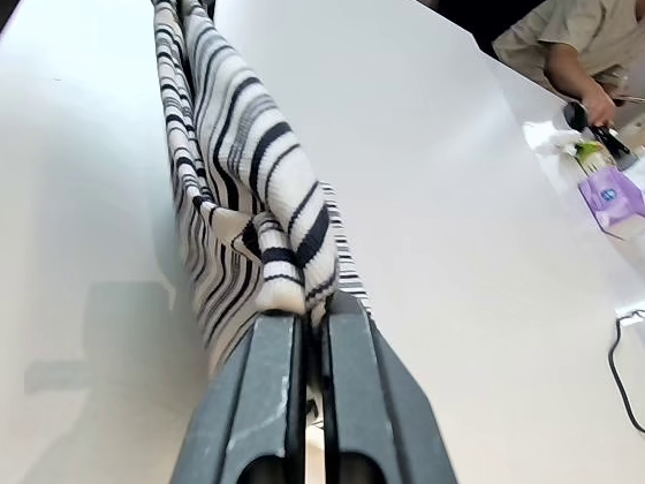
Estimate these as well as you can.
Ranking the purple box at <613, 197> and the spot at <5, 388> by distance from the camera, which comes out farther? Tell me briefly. The purple box at <613, 197> is further.
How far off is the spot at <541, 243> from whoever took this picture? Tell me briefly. It's roughly 0.519 m from the lens.
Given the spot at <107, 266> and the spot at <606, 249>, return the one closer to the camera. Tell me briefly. Looks like the spot at <107, 266>.
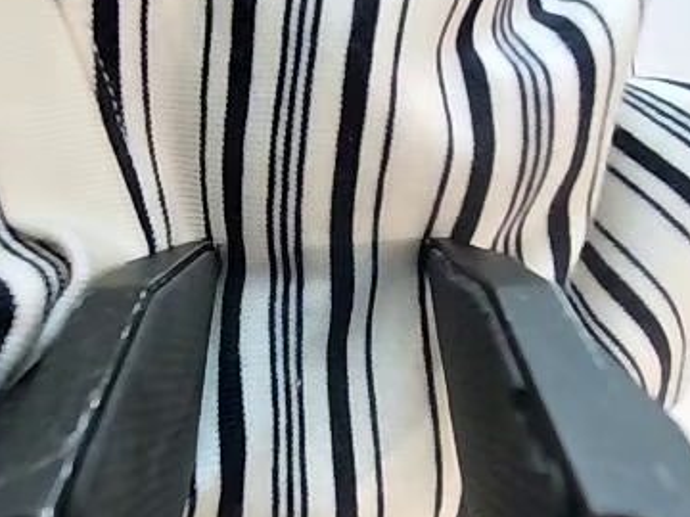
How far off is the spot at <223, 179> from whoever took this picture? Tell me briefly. It's roughly 0.097 m from the lens.
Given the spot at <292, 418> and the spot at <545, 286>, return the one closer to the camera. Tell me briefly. Looks like the spot at <545, 286>.
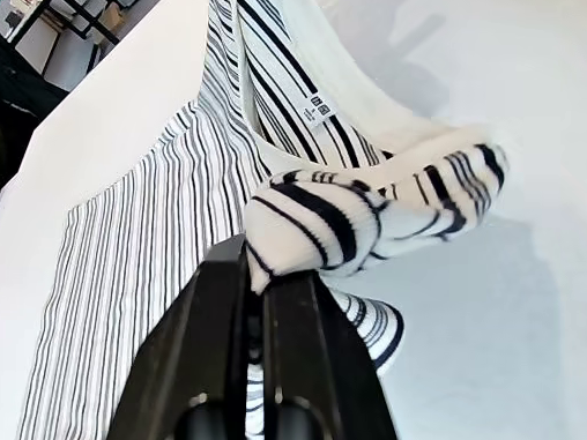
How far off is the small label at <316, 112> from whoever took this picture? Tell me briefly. It's roughly 0.178 m from the lens.
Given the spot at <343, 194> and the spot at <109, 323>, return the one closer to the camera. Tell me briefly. Looks like the spot at <343, 194>.
